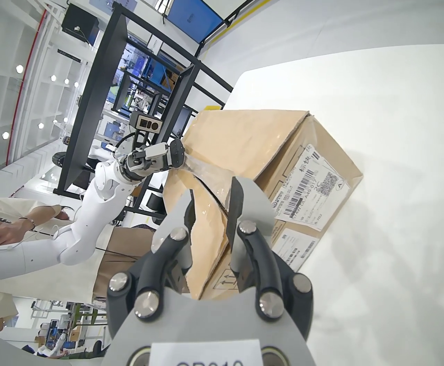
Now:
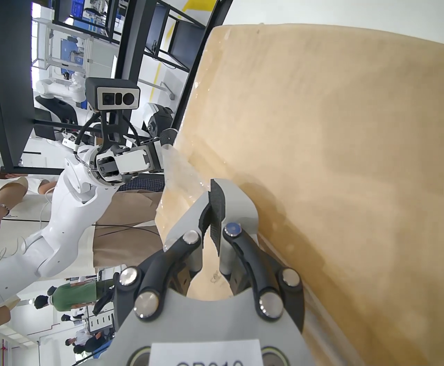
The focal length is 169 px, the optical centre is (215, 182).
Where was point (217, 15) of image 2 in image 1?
hidden
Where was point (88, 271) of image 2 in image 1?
[85, 296]
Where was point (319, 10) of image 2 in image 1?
[256, 108]
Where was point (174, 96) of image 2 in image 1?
hidden
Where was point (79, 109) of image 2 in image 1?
hidden
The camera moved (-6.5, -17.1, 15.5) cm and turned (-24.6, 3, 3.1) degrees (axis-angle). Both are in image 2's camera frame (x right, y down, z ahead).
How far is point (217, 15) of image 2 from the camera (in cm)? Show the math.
Same point in image 1: hidden, so can't triangulate
Depth by eye: about 64.4 cm
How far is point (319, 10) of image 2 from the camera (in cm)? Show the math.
Same point in image 1: (256, 108)
Lens distortion: too large to triangulate
Depth by eye: about 21.5 cm
